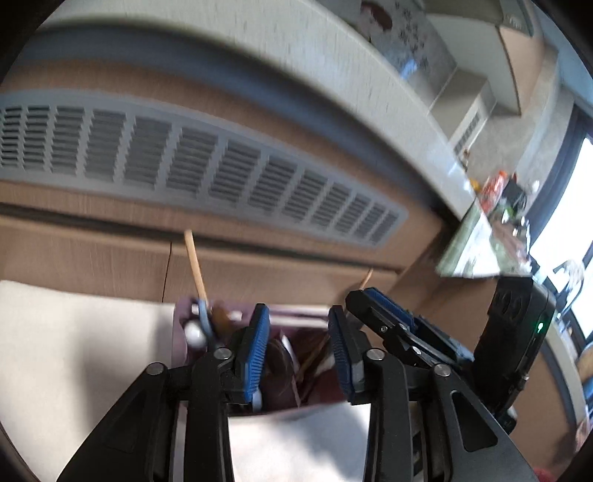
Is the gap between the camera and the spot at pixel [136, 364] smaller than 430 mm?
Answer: yep
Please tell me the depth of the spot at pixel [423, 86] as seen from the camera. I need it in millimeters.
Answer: roughly 709 mm
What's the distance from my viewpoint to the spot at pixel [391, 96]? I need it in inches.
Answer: roughly 5.7 in
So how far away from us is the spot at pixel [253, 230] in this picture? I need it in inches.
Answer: roughly 8.9 in
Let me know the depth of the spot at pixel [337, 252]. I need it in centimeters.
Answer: roughly 30.9 cm
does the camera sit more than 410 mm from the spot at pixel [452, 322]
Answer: yep
